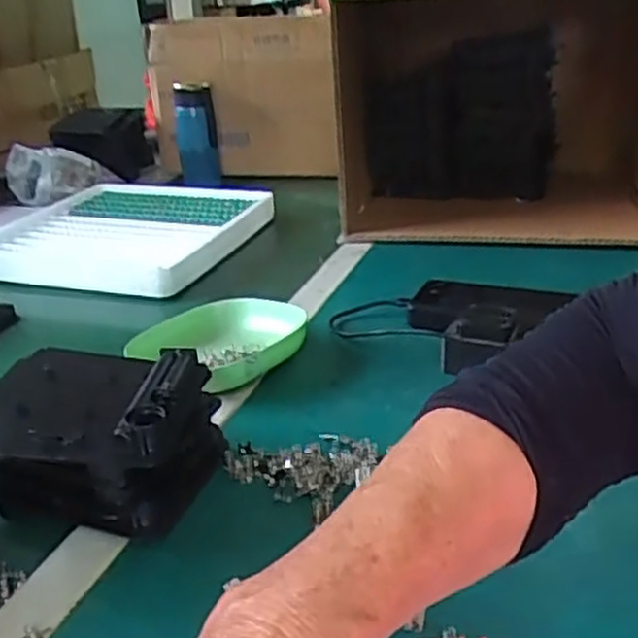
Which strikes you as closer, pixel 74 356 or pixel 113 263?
pixel 74 356

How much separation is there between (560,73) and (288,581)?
96.0 centimetres

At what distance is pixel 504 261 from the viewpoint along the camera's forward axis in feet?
3.048

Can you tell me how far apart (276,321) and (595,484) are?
395 mm

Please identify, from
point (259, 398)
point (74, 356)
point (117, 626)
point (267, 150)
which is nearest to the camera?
point (117, 626)

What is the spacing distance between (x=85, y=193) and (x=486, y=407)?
2.952ft

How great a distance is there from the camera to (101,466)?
1.373 feet

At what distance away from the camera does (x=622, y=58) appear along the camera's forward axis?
3.537ft

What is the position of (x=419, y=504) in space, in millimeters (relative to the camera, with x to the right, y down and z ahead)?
(36, 67, 277)

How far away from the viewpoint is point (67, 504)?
0.441m

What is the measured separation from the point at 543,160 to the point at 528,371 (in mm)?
831

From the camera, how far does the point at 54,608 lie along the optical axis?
405 millimetres

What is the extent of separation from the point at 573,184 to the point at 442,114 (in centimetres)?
20.7

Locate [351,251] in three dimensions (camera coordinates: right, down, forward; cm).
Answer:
(3.7, -7.8, 91.6)

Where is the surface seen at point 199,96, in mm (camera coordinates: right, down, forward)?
(-174, -323, 1145)

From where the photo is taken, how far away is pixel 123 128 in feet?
3.958

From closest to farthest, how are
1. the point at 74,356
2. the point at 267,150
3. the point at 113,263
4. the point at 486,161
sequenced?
the point at 74,356 → the point at 113,263 → the point at 486,161 → the point at 267,150

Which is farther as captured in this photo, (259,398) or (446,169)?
(446,169)

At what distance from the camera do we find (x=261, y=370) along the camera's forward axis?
0.612m

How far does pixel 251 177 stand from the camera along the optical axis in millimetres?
1262

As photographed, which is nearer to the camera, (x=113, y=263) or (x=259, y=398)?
(x=259, y=398)

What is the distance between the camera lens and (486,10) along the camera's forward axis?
1053 mm

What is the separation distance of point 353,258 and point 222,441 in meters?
0.423
